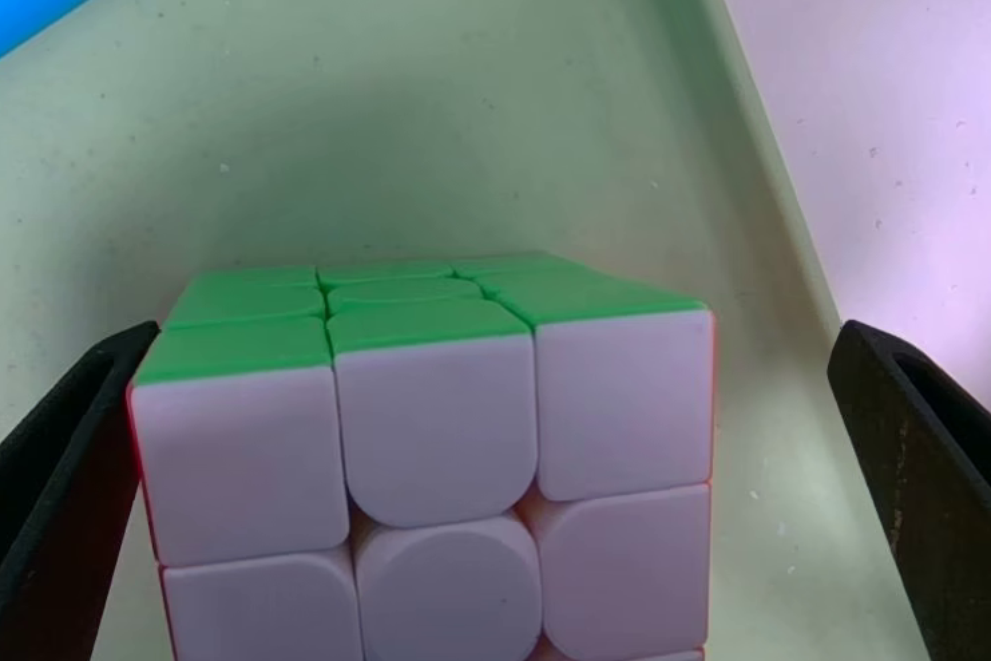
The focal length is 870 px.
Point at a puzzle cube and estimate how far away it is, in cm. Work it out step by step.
Position in the image: (425, 545)
Endpoints: (362, 613), (540, 597)
Size in pixels = √((540 − 362)² + (613 − 597)²) = 179 px
True size ≈ 1.9 cm
Depth = focal length × true size / size in pixels = 870 × 1.9 / 179 = 9.2 cm
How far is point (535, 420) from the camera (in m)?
0.09
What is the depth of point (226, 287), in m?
0.12
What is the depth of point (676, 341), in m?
0.09
